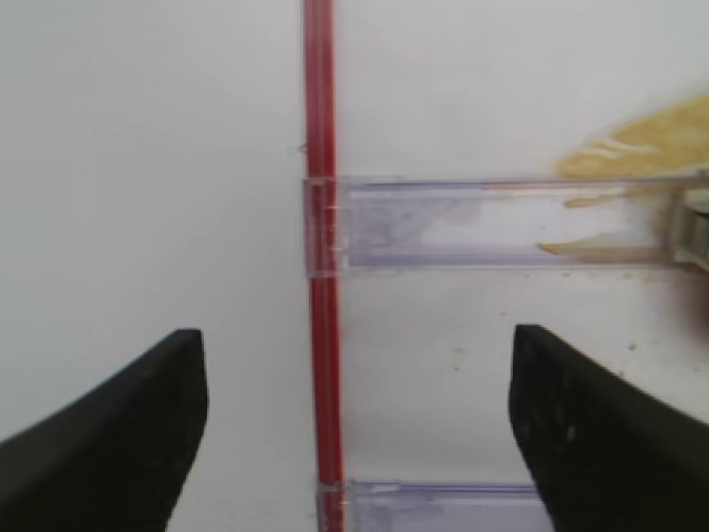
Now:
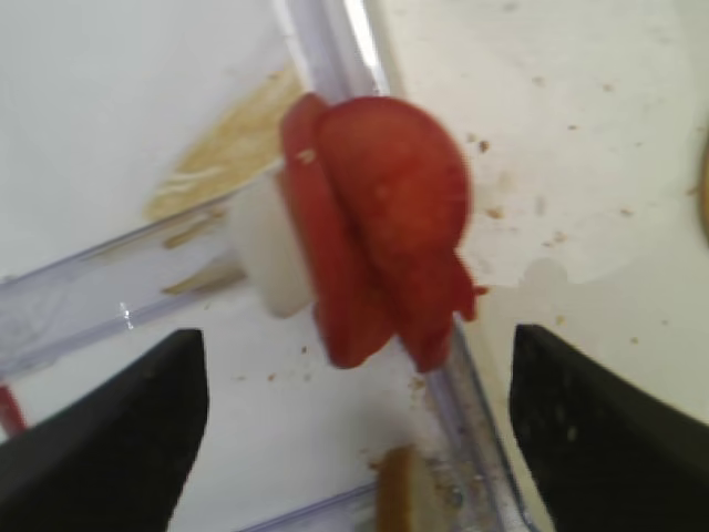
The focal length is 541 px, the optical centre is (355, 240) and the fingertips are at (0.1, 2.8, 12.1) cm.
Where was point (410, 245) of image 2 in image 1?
out of view
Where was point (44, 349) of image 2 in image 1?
[395, 259]
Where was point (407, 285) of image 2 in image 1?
out of view
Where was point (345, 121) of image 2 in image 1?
out of view
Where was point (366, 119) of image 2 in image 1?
out of view
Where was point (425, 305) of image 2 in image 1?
out of view
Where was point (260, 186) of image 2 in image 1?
out of view
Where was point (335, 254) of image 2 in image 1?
out of view
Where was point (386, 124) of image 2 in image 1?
out of view
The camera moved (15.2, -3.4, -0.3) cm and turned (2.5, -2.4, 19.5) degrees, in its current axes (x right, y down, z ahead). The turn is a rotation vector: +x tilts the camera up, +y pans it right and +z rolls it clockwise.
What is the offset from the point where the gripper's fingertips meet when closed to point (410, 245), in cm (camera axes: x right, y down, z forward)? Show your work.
Same point in image 1: out of view, so can't triangulate
Estimated depth ≈ 15.9 cm
Right of the camera = (x - centre x) · depth / focal length = (410 - 355) · 15.9 / 541 = 1.6 cm
Down from the camera = (y - centre y) · depth / focal length = (245 - 240) · 15.9 / 541 = 0.1 cm
Offset = (right, down, depth) - fingertips = (1.6, 0.1, 15.9) - (0.1, 2.8, 12.1) = (1.5, -2.7, 3.8) cm
Between the fingers? no
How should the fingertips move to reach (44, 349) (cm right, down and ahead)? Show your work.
Same point in image 1: (395, 259)
Lens distortion: small
With the camera's turn undone = (395, 259) rotated by (-2.5, 2.4, -19.5) degrees = (426, 264)
Disparity in x = 426 - 44 = 382 px
Pixels from centre = 426 - 355 = 71 px
Depth = (focal length · move right - pixels from centre · move ahead) / disparity = (541 · 15.2 - 71 · (-0.3)) / 382 = (8223.2 - (-21.3)) / 382 = 8244.5 / 382 = 21.6 cm
Right of the camera = (x - centre x) · depth / focal length = (44 - 355) · 21.6 / 541 = -12.4 cm
Down from the camera = (y - centre y) · depth / focal length = (349 - 240) · 21.6 / 541 = 4.4 cm
Offset = (right, down, depth) - fingertips = (-12.4, 4.4, 21.6) - (0.1, 2.8, 12.1) = (-12.5, 1.6, 9.5) cm
Between the fingers? no
